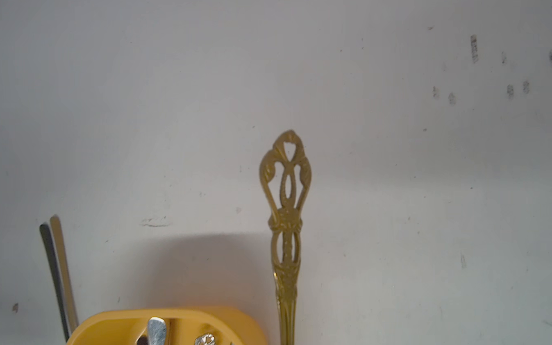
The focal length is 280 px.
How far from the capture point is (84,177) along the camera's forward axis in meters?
0.306

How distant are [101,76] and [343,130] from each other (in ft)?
0.927

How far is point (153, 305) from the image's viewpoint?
25.4cm

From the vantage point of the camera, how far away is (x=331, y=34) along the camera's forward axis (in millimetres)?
278

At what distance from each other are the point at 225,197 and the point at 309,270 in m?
0.101

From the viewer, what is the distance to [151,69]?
318 millimetres

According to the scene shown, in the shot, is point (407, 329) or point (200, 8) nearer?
point (407, 329)

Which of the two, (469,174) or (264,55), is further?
(264,55)

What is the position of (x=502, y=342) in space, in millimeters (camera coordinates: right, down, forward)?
(166, 117, 192)

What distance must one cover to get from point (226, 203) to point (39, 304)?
0.242m

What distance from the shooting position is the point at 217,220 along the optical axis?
259 mm

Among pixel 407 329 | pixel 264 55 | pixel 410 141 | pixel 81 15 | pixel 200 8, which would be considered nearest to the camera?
pixel 407 329

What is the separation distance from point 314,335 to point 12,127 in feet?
1.390

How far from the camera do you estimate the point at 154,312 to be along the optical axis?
186mm

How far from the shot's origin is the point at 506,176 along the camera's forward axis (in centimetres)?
21.8

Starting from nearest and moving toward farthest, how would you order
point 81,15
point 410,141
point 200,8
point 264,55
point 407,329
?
point 407,329 → point 410,141 → point 264,55 → point 200,8 → point 81,15

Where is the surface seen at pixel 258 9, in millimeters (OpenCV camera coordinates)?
(-18, -150, 302)

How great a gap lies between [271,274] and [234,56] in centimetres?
20.6

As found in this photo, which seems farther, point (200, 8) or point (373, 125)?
point (200, 8)

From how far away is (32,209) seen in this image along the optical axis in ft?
1.025

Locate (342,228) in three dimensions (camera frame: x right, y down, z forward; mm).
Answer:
(58, 46, 234)

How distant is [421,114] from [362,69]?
0.205 ft

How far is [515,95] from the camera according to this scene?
230 millimetres
